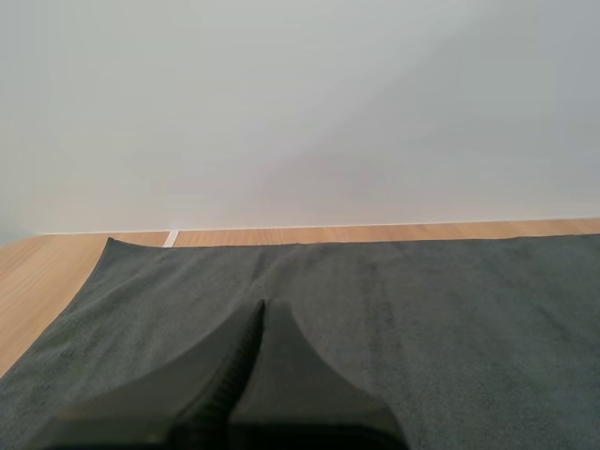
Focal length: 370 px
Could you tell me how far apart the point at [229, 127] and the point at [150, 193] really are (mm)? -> Roughly 137 mm.
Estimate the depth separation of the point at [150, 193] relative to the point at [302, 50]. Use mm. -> The point at [150, 193] is farther by 71 mm.
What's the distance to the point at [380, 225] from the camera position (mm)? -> 504 mm.
